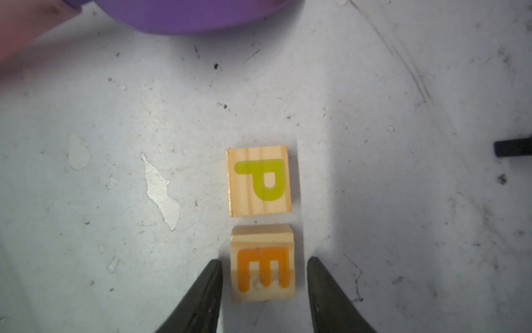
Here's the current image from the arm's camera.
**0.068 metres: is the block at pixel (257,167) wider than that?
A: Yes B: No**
B

